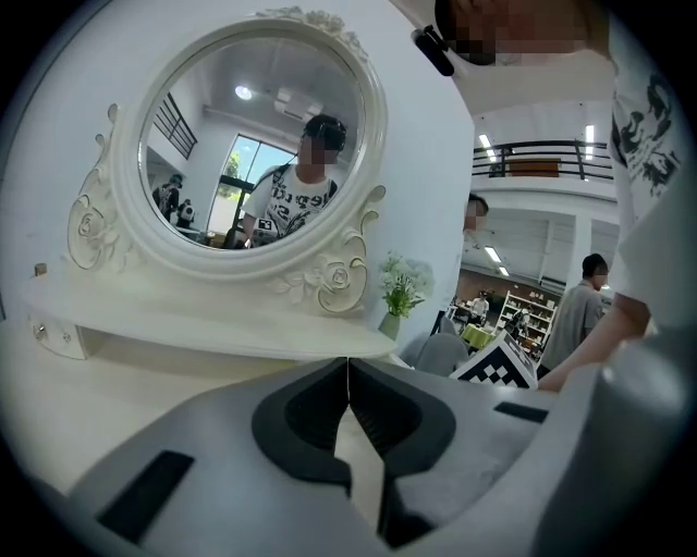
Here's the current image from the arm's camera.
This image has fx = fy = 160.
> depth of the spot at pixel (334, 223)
308 millimeters
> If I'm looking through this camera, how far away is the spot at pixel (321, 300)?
344 millimeters
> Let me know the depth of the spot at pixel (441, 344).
669 millimeters
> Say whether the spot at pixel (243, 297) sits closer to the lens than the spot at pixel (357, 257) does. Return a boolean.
true
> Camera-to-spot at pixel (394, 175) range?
384 millimeters
